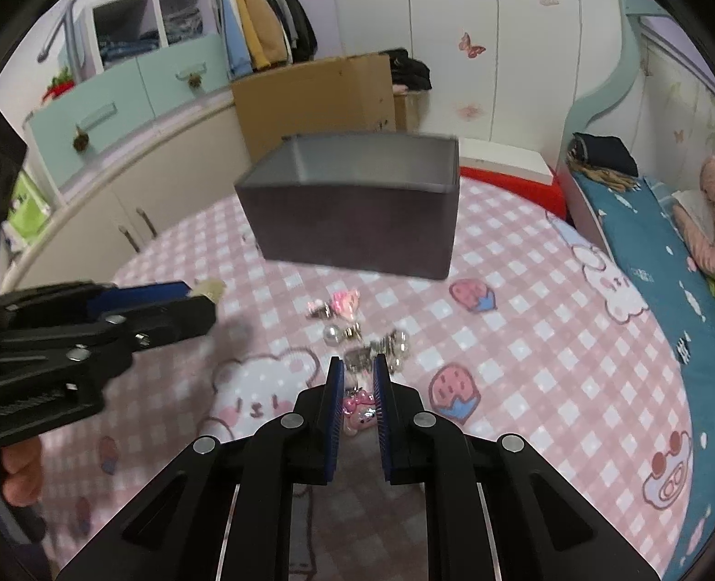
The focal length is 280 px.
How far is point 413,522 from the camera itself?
92 millimetres

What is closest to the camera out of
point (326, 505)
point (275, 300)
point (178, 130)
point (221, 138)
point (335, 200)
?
point (326, 505)

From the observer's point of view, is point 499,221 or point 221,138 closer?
point 499,221

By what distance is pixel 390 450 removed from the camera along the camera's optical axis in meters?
0.07

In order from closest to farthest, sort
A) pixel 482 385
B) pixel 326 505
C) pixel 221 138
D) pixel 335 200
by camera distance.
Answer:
pixel 326 505 → pixel 482 385 → pixel 335 200 → pixel 221 138

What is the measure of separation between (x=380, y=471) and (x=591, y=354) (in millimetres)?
144

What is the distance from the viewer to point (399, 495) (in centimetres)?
10.2

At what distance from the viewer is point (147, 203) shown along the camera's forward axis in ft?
1.94

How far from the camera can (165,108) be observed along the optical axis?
1.969 ft

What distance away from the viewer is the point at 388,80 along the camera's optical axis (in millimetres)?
779

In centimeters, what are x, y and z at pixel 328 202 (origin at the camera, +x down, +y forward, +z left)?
(-5.1, 15.9, 1.7)

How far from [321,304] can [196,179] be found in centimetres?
80.8

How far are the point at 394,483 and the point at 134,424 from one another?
0.579 ft

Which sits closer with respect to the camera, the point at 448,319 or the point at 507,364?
the point at 507,364

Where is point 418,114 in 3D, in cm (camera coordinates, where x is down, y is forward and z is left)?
(-89.1, 121.6, -31.1)

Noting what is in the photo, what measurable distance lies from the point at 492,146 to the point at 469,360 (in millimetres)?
1360

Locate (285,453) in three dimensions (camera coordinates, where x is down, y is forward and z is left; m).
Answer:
(0.043, 0.065, 0.019)

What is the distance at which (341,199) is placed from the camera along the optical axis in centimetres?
15.5

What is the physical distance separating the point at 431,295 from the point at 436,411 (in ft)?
0.24

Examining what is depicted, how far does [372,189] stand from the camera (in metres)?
0.14

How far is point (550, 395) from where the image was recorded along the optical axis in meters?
0.12

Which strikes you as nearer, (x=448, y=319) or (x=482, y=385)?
(x=482, y=385)

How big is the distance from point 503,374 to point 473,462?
8.6 cm
